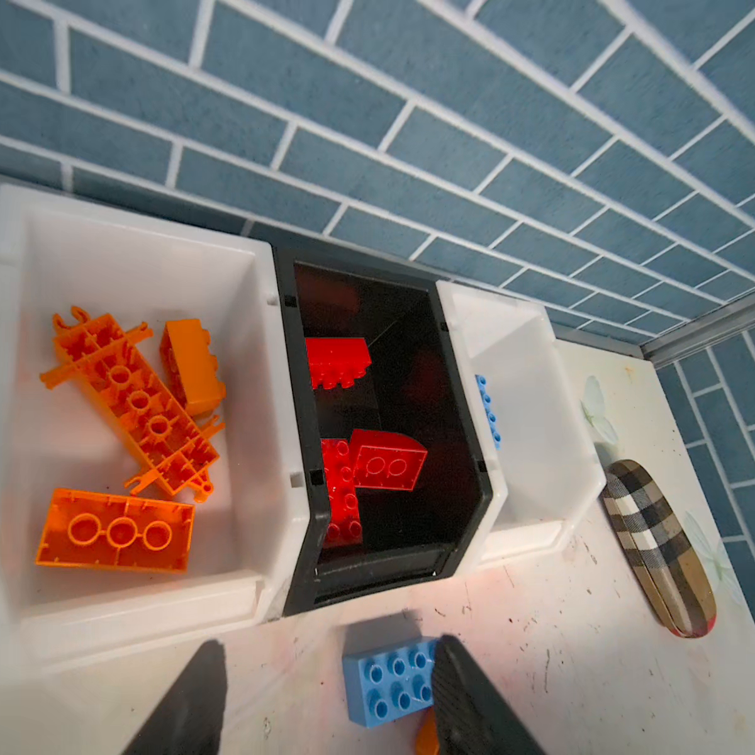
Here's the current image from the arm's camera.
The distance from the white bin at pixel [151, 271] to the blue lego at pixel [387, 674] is 25 centimeters.
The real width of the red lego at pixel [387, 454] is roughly 5 centimeters.
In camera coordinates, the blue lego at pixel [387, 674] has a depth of 24 centimeters.
